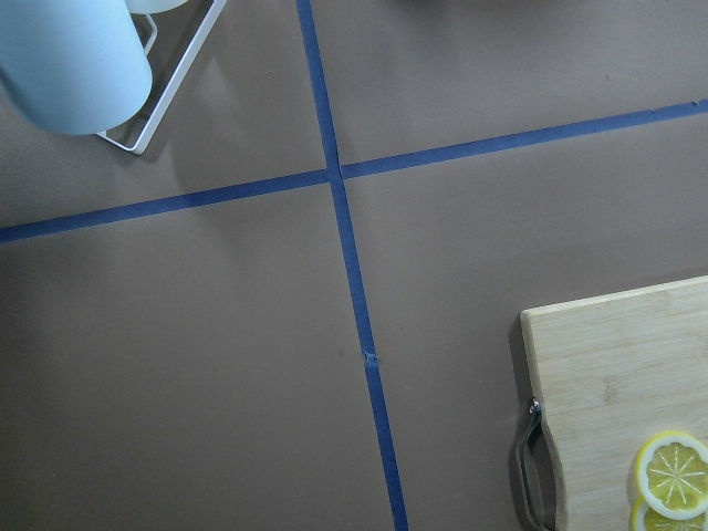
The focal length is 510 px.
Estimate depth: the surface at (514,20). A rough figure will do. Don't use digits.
Thirty-seven centimetres.
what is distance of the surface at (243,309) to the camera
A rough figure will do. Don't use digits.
Thirty-seven centimetres.
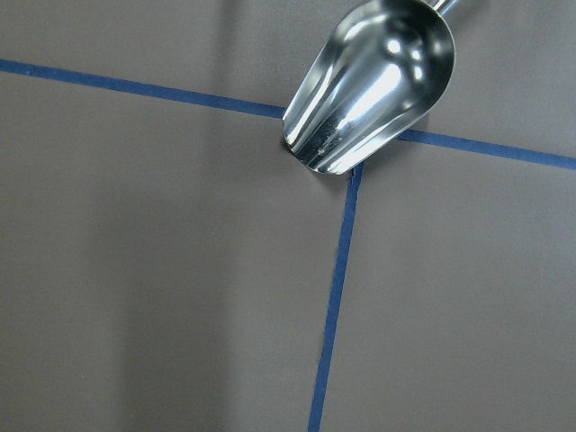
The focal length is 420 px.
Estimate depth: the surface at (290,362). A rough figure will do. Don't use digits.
Thirty-six centimetres.
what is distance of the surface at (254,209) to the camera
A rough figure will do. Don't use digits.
Thirty-six centimetres.
